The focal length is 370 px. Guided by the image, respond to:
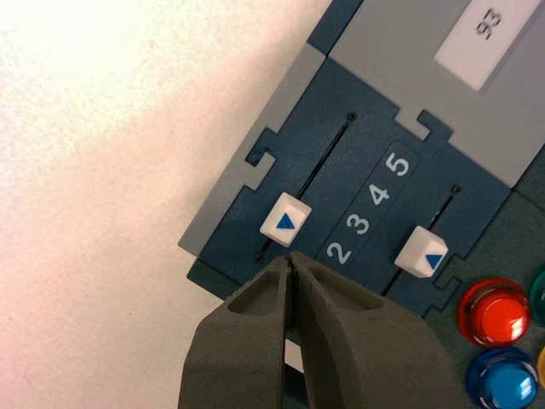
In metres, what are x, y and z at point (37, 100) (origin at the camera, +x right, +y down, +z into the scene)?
(-0.148, -0.066, 0.228)

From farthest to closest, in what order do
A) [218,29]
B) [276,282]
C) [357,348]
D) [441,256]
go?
[218,29] → [441,256] → [276,282] → [357,348]

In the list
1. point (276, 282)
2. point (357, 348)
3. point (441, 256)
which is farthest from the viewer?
point (441, 256)

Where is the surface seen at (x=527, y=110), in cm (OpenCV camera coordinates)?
(11.0, -4.1, 16.0)

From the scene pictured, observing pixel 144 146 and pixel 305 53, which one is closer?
pixel 305 53

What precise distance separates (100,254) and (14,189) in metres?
0.07

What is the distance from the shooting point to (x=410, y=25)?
0.502ft

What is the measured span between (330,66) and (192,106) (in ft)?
0.37

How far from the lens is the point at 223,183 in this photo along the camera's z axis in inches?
6.08

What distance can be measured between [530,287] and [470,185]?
0.06 m

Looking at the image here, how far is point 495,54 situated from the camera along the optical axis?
0.16 meters

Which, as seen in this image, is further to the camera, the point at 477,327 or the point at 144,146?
the point at 144,146

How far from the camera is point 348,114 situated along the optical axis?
154 mm

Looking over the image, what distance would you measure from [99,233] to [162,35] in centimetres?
13.3

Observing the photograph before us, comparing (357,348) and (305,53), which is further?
(305,53)

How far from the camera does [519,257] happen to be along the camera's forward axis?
167 millimetres

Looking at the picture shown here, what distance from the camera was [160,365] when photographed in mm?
255

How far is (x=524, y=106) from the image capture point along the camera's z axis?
0.16 m

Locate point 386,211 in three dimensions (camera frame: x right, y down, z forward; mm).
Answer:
(49, 3, 160)

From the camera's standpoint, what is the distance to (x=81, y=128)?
0.761 feet

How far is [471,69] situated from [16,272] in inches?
11.29

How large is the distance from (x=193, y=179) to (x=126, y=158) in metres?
0.04

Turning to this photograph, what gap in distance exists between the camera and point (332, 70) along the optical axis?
5.98 inches
